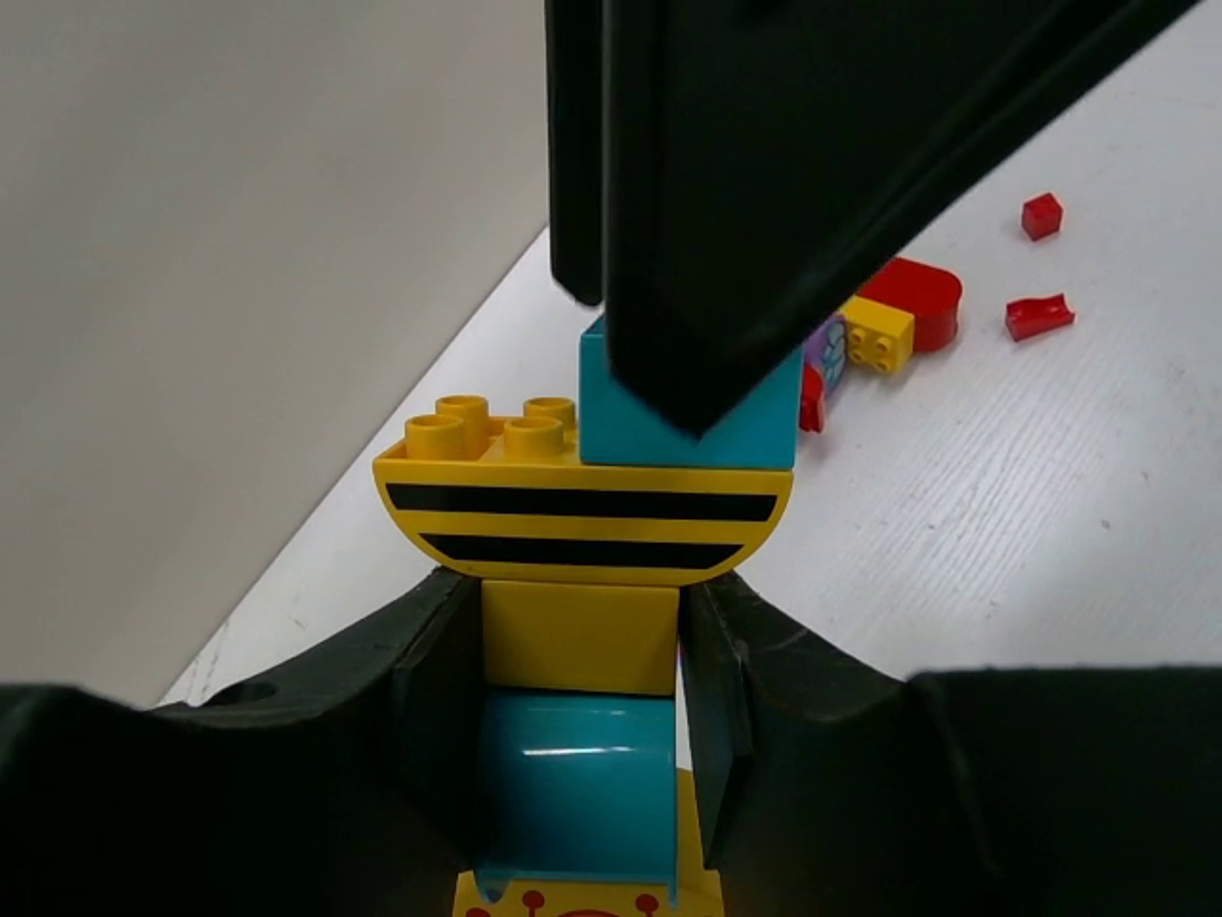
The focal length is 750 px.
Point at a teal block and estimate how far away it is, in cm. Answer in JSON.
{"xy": [579, 793], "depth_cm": 11.6}
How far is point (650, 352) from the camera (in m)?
0.07
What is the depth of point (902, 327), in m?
0.42
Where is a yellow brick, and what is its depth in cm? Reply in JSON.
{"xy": [554, 635], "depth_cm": 12.2}
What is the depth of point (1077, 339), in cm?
41.6
